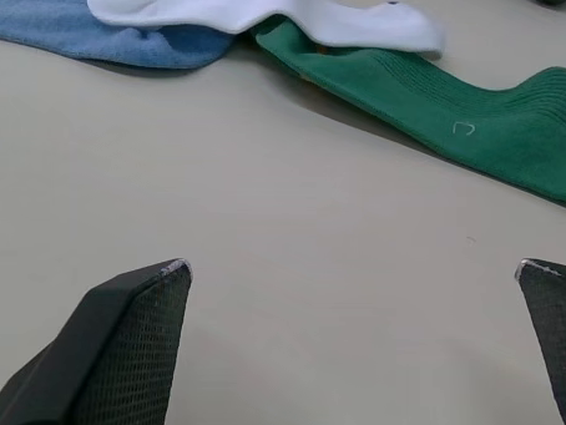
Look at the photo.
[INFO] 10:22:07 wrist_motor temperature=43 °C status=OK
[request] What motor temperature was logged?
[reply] The logged wrist motor temperature was 43 °C.
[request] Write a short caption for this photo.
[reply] A robot gripper hovers over a pale surface with pieces of fabric lying at the far side.
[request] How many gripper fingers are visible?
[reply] Two gripper fingers are visible.
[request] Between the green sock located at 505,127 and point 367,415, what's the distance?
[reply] Around 5.9 inches.
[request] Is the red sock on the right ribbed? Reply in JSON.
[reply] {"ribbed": true, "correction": "The ribbed sock on the right is green, not red."}
